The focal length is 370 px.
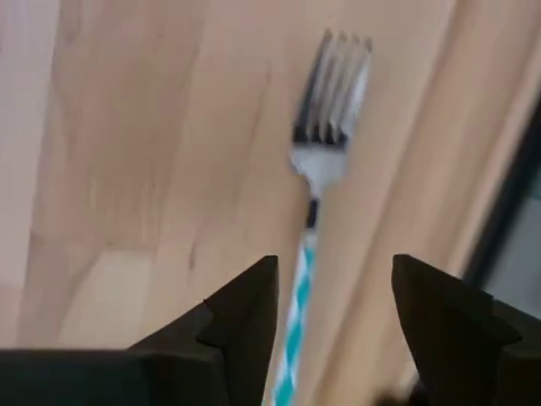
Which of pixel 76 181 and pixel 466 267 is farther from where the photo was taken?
pixel 466 267

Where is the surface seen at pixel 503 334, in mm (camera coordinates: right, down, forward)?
(38, 22, 56)

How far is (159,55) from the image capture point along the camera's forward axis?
132 millimetres

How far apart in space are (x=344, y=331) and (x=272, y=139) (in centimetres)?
10.0

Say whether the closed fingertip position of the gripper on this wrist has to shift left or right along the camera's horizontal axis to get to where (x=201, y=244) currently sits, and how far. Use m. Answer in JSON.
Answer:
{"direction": "left", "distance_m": 0.048}

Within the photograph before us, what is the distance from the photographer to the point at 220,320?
6.5 cm

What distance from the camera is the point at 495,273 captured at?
0.596 ft

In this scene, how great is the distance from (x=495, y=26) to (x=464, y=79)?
0.02 metres

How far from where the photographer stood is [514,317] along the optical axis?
0.06 metres

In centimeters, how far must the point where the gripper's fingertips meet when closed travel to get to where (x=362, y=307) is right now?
7.7

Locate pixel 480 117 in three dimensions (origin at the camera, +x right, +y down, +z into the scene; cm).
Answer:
(9.4, -3.8, 15.4)

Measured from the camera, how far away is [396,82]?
0.476ft

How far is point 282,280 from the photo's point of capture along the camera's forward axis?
0.16 metres

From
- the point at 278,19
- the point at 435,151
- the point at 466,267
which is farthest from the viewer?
the point at 466,267

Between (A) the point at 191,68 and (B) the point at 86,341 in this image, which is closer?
(A) the point at 191,68

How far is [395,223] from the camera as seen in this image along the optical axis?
16.4cm

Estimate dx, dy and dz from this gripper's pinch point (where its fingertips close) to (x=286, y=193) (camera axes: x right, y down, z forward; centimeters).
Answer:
(-1.3, -2.4, 4.5)

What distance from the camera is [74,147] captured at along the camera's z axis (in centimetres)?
13.7

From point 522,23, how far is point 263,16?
11.0cm

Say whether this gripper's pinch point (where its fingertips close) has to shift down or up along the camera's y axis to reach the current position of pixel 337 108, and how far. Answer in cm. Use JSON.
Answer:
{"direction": "up", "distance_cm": 5.8}

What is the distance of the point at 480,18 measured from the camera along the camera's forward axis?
142 mm

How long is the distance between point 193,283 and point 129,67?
87mm

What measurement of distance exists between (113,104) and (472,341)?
0.430ft

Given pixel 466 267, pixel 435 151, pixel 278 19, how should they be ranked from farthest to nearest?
1. pixel 466 267
2. pixel 435 151
3. pixel 278 19

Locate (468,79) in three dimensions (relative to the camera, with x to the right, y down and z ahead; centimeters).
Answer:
(8.5, -5.3, 14.9)

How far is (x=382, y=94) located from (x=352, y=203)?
47 mm
